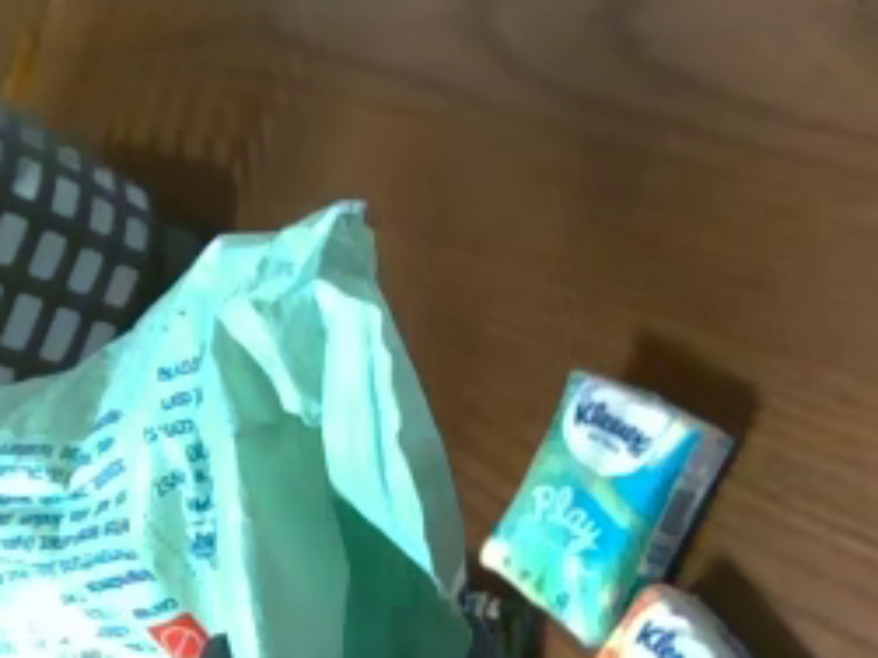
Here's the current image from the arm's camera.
A gripper closing on the teal packet at 631,456 needs an opening of about 50 mm.
In this image, the depth of the teal packet at 631,456 is roughly 349 mm.
The longest side of the teal packet at 631,456 is approximately 73 mm.
